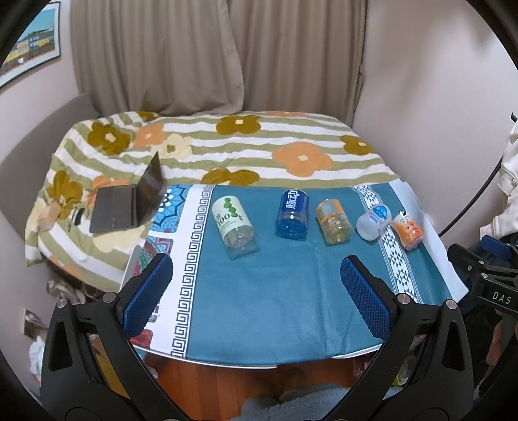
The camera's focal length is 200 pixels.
- How wide is the blue label at (292, 200), so I know how far to open the claw? Measure in cm.
- 4.7 cm
- what is distance between the flowered quilt at (274, 148) and the blue label at (292, 200)
Measure in cm.
- 63.2 cm
